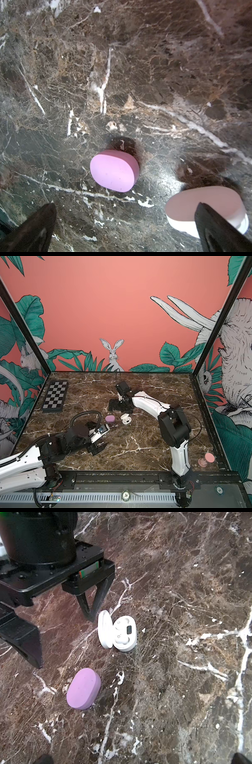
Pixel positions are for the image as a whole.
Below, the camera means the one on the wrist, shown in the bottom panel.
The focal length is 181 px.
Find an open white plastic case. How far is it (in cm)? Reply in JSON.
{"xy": [121, 634], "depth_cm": 29.5}
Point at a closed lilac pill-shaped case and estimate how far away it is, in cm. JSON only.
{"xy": [83, 688], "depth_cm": 27.0}
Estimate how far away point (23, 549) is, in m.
0.139
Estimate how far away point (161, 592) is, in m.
0.329
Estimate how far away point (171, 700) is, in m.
0.253
